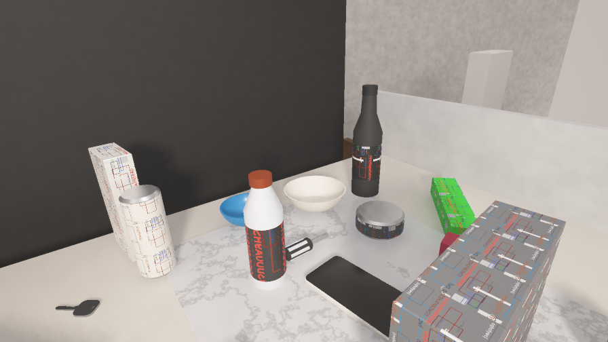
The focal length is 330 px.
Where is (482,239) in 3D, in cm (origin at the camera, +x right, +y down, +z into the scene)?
(15.5, 6.0, 28.3)

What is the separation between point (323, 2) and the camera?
0.883m

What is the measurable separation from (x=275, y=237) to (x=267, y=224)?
0.026 m

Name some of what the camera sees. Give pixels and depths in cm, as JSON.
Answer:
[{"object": "can", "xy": [379, 220], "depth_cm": 55.2}, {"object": "phone", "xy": [355, 293], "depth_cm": 43.7}, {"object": "bottle", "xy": [367, 146], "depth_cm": 65.6}, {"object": "bowl", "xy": [315, 193], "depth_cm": 70.9}]

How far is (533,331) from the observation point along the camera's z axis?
38.5cm

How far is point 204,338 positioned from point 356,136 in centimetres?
44.5

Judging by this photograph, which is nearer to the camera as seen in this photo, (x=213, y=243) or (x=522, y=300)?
(x=522, y=300)

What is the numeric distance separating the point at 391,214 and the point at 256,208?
10.45 inches

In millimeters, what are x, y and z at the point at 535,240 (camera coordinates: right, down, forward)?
(198, 60, 280)

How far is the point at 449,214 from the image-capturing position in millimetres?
560

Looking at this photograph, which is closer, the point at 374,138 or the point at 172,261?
the point at 172,261

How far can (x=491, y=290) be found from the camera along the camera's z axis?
22.9 centimetres

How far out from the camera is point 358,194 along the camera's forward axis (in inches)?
27.75

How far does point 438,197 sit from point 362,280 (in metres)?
0.272

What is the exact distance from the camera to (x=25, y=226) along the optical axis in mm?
646

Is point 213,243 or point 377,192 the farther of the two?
point 377,192

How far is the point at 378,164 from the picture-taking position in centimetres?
68.2

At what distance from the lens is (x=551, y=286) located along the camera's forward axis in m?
0.454
